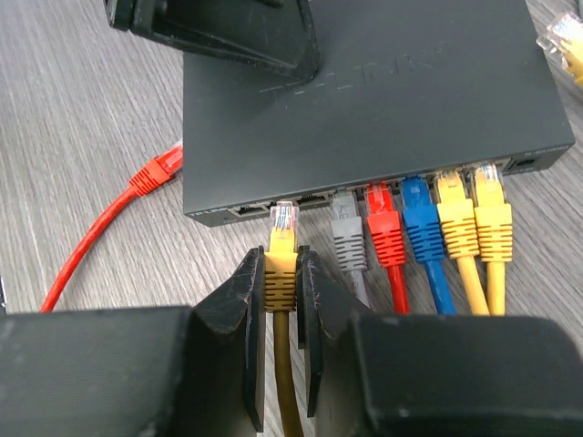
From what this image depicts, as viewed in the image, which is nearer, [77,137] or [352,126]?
[352,126]

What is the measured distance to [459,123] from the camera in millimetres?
139

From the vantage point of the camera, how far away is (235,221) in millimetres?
178

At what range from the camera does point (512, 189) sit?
15.0 centimetres

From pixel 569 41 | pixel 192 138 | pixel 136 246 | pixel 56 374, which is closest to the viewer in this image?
pixel 56 374

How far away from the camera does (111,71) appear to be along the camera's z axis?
0.235 meters

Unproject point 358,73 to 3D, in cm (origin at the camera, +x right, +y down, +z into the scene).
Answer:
(2.9, -6.4, 15.6)

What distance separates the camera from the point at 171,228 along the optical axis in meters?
0.190

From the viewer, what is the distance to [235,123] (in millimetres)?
167

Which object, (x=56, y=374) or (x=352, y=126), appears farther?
(x=352, y=126)

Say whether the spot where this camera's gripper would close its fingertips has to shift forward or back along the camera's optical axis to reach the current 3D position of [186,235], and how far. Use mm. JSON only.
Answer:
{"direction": "forward", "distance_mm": 37}

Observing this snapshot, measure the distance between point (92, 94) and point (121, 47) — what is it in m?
0.037

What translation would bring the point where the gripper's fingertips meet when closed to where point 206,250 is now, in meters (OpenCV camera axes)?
(-0.041, -0.001, 0.032)

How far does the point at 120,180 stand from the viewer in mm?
208

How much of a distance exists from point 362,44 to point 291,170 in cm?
6.7

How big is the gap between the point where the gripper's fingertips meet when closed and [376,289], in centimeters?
4.1

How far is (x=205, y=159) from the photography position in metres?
0.166

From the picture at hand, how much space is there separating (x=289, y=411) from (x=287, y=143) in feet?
0.341

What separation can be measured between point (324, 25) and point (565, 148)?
0.114 metres

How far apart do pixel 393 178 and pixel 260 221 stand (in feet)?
0.225

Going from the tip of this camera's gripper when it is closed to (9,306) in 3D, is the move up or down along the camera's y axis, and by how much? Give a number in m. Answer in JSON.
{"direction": "down", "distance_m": 0.033}

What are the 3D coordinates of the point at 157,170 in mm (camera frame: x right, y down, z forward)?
(-72, -25, 189)

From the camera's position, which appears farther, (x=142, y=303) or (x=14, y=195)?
(x=14, y=195)

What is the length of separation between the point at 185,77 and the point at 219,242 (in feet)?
0.284

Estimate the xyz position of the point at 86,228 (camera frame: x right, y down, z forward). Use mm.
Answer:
(-120, 6, 206)

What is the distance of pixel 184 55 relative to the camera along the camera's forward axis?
7.34 inches

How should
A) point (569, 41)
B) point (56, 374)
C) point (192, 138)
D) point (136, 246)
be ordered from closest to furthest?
point (56, 374) → point (569, 41) → point (192, 138) → point (136, 246)
